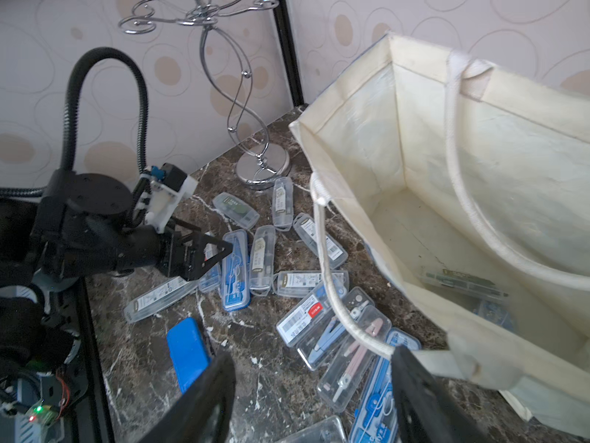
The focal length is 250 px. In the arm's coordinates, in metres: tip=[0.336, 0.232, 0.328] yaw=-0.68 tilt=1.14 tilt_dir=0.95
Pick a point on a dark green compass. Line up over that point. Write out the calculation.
Dark green compass: pixel (460, 282)
Going straight down, the gripper lands at: (341, 411)
Gap right in the image ≈ 0.195 m
Gap up in the image ≈ 0.151 m
Image right, in the arm's axes = (cos(yaw), sin(yaw)) = (cos(-0.68), sin(-0.68)) = (0.778, -0.629)
Image up, in the arm's axes = (-sin(yaw), cos(yaw)) = (0.629, 0.778)
Move = gap right × image right + gap up × image up = 0.195 × (0.778, -0.629) + 0.151 × (0.629, 0.778) = (0.247, -0.005) m
New position = tip + move = (0.336, 0.232) + (0.247, -0.005) = (0.583, 0.227) m
Length of the move = √(0.247² + (-0.005)²) = 0.247 m
Lined up to begin with (within 0.02 m)? 0.247 ≥ 0.02, so no
